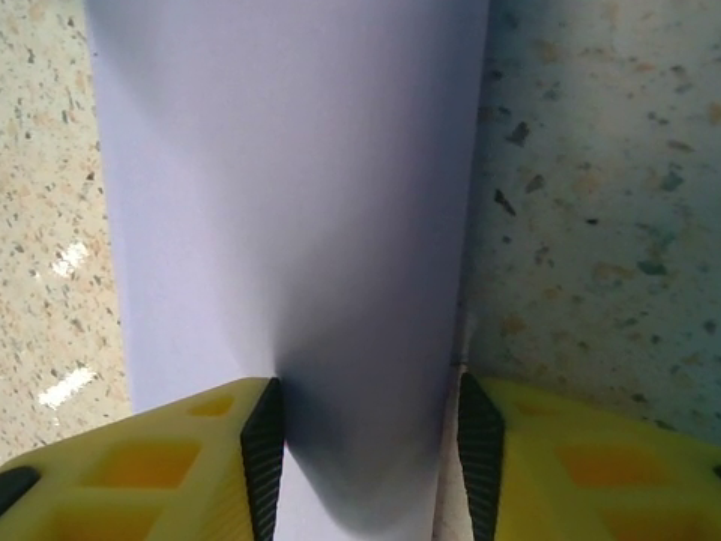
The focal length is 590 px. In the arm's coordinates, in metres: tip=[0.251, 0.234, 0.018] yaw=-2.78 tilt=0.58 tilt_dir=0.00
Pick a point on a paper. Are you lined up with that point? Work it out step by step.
Paper: at (286, 122)
Going straight down, the gripper lands at: (371, 406)
Error right in the image ≈ -0.014 m
Error up in the image ≈ 0.045 m
Image right, in the arm's axes = (cos(yaw), sin(yaw)) = (cos(-2.78), sin(-2.78)) = (-0.935, -0.354)
Image up, in the arm's axes = (-sin(yaw), cos(yaw)) = (0.354, -0.935)
Move = error right × image right + error up × image up = -0.014 × (-0.935, -0.354) + 0.045 × (0.354, -0.935) = (0.029, -0.037) m
Goal = tip + move = (0.251, 0.234) + (0.029, -0.037) = (0.280, 0.197) m
Distance to move = √(0.029² + (-0.037)²) = 0.047 m
Lined up (within 0.02 m)? 0.047 ≥ 0.02, so no
